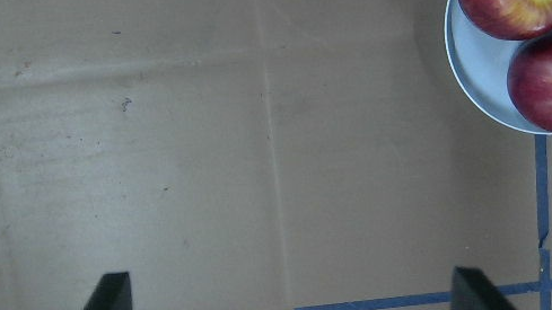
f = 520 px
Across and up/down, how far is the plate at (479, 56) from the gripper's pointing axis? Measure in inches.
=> right: 7.1 inches, then up: 2.5 inches
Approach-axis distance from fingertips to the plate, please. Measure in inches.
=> 11.2 inches
